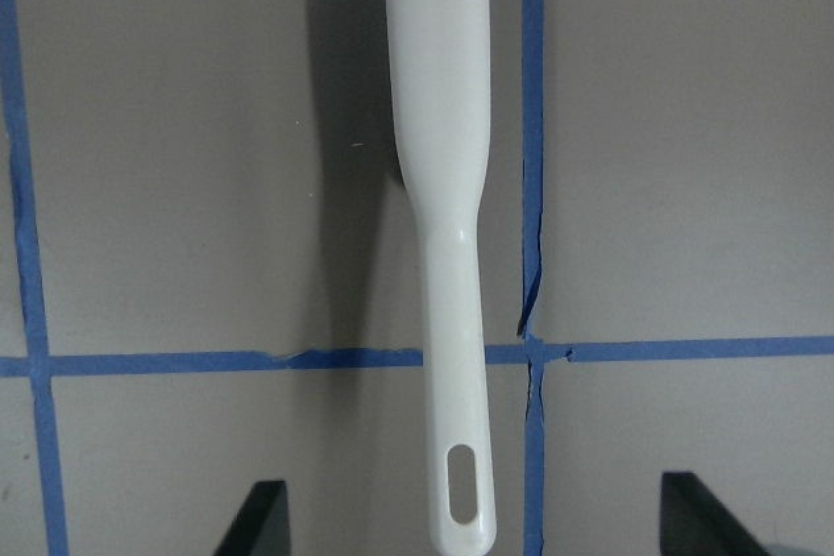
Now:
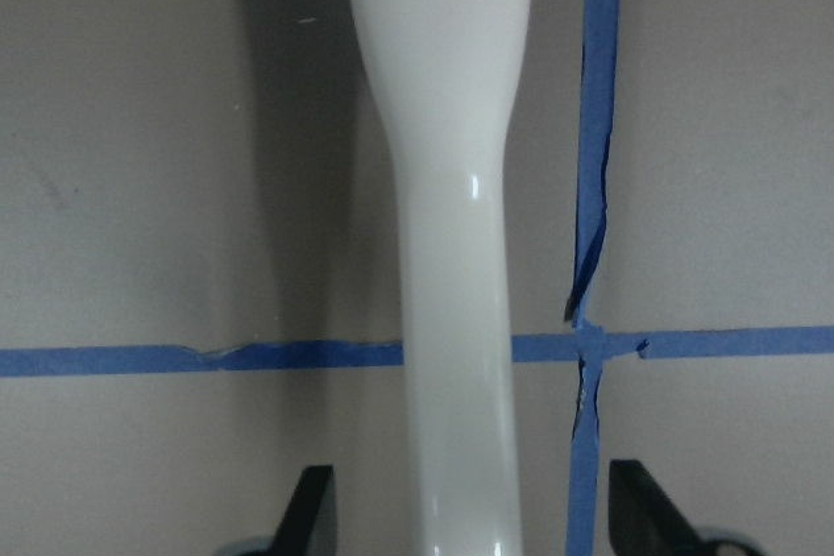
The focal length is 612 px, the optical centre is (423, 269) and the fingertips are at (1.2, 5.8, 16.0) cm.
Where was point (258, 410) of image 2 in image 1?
[311, 398]
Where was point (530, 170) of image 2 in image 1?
[492, 236]
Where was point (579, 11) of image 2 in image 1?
[519, 141]
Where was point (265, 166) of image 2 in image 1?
[326, 232]
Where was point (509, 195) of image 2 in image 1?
[480, 249]
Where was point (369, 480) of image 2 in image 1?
[386, 451]
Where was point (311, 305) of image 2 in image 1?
[351, 323]
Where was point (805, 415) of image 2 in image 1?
[682, 403]
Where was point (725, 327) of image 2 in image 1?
[622, 340]
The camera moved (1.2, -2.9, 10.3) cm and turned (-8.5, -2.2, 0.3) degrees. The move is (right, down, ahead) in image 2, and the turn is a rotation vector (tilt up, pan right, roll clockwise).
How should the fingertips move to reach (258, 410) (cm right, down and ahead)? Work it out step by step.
In image 1: (311, 398)
Lens distortion: small
Corrected for the turn = (311, 398) rotated by (8.5, 2.2, -0.3) degrees = (338, 305)
Parallax in y = 305 - 410 = -105 px
Pixels from centre = 305 - 269 = 36 px
Depth = (focal length * move down - pixels from centre * move ahead) / parallax = (612 * (-2.9) - 36 * 10.3) / (-105) = (-1774.8 - 370.8) / (-105) = -2145.6 / (-105) = 20.4 cm
Right of the camera = (x - centre x) * depth / focal length = (258 - 423) * 20.4 / 612 = -5.5 cm
Down from the camera = (y - centre y) * depth / focal length = (410 - 269) * 20.4 / 612 = 4.7 cm
From the fingertips = (right, down, depth) - fingertips = (-5.5, 4.7, 20.4) - (1.2, 5.8, 16.0) = (-6.7, -1.1, 4.4) cm
Between the fingers? no
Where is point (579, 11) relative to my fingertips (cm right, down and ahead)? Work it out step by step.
In image 1: (519, 141)
Lens distortion: small
Corrected for the turn = (519, 141) rotated by (8.5, 2.2, -0.3) degrees = (547, 41)
Parallax in x = 547 - 579 = -32 px
Pixels from centre = 547 - 423 = 124 px
Depth = (focal length * move right - pixels from centre * move ahead) / parallax = (612 * 1.2 - 124 * 10.3) / (-32) = (734.4 - 1277.2) / (-32) = -542.8 / (-32) = 17.0 cm
Right of the camera = (x - centre x) * depth / focal length = (579 - 423) * 17.0 / 612 = 4.3 cm
Down from the camera = (y - centre y) * depth / focal length = (11 - 269) * 17.0 / 612 = -7.2 cm
From the fingertips = (right, down, depth) - fingertips = (4.3, -7.2, 17.0) - (1.2, 5.8, 16.0) = (3.1, -13.0, 1.0) cm
Between the fingers? no
